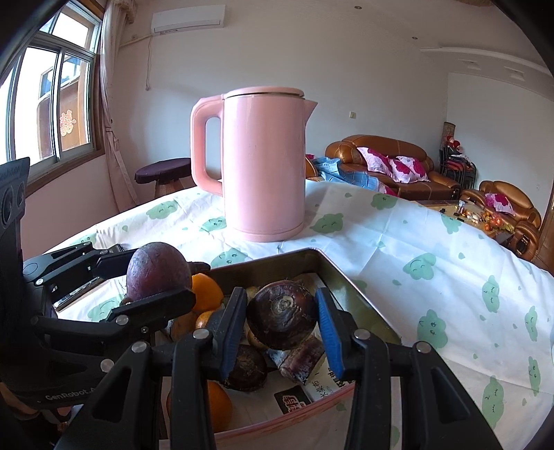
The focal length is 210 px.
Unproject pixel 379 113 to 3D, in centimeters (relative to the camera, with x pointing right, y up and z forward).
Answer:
(145.5, 181.7, 245.5)

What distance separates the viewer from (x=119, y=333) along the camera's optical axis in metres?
0.071

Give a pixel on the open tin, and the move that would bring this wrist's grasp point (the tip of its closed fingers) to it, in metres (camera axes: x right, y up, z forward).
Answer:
(341, 280), offset (0.060, -0.005, 0.073)

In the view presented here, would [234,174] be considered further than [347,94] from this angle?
No

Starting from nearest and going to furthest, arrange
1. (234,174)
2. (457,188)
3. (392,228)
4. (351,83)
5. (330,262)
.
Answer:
(330,262) < (234,174) < (392,228) < (351,83) < (457,188)

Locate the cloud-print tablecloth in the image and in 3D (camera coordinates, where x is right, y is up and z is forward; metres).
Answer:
[432, 249], at (0.249, -0.018, 0.280)

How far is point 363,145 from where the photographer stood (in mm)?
2330

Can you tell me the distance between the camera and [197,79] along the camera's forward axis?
1658 millimetres

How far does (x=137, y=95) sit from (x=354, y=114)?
2.662m

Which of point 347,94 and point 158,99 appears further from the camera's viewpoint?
point 347,94

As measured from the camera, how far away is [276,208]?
311 millimetres

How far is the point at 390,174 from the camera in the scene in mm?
2098

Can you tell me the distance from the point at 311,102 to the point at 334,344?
31.0 cm

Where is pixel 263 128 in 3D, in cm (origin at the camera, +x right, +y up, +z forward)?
(-2.1, 14.3, 25.0)

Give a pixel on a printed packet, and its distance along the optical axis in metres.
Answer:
(327,379), 0.146 metres

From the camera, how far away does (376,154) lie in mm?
2154

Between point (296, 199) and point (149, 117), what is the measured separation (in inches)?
90.83

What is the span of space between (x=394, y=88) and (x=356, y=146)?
4.679 ft

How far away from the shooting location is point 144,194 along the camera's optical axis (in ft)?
6.288

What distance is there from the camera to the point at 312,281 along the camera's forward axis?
244 mm
